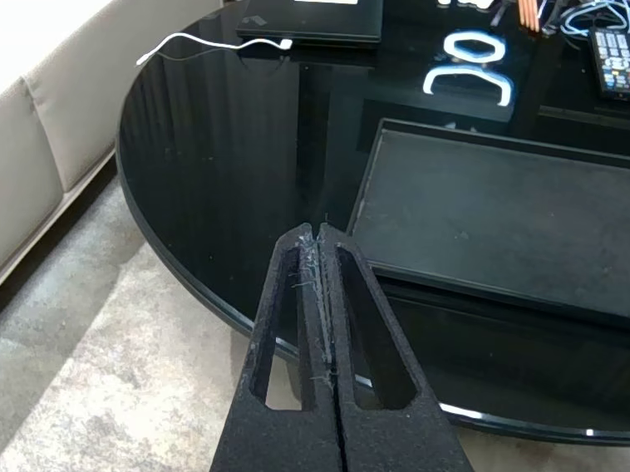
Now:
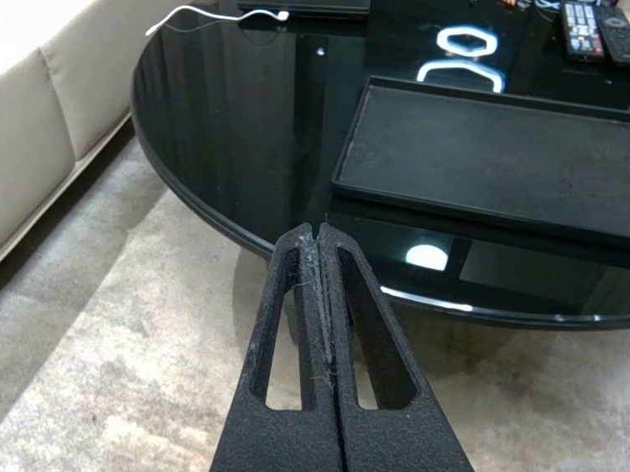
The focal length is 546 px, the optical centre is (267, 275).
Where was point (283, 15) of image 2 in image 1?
[286, 43]
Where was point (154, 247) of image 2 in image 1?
[148, 284]
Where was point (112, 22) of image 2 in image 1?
[104, 45]
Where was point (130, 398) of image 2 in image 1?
[118, 459]
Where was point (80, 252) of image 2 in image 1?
[69, 289]
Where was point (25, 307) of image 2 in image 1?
[9, 352]
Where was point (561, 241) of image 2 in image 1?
[607, 330]
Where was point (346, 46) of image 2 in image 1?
[355, 79]
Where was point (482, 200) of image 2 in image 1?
[513, 276]
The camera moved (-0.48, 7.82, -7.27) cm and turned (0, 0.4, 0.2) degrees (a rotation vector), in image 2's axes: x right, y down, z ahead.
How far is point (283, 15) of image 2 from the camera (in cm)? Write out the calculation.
Same point in image 1: (286, 43)
Lens distortion: small
Corrected for the turn = (286, 43) rotated by (0, -0.4, -0.2) degrees = (281, 43)
Disparity in y = 43 − 15 = 28 px
Pixels from centre = 43 − 275 = -232 px
Depth = (focal length × move down − pixels from centre × move ahead) ÷ disparity = (546 × 7.82 − (-232) × (-7.27)) ÷ 28 = (4269.72 − 1686.64) ÷ 28 = 2583.08 ÷ 28 = 92.3 cm
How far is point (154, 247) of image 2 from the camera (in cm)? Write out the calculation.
Same point in image 1: (148, 284)
Lens distortion: small
Corrected for the turn = (148, 284) rotated by (0, -0.4, -0.2) degrees = (144, 284)
Disparity in y = 284 − 247 = 37 px
Pixels from centre = 284 − 275 = 9 px
Depth = (focal length × move down − pixels from centre × move ahead) ÷ disparity = (546 × 7.82 − 9 × (-7.27)) ÷ 37 = (4269.72 − (-65.43)) ÷ 37 = 4335.15 ÷ 37 = 117.2 cm
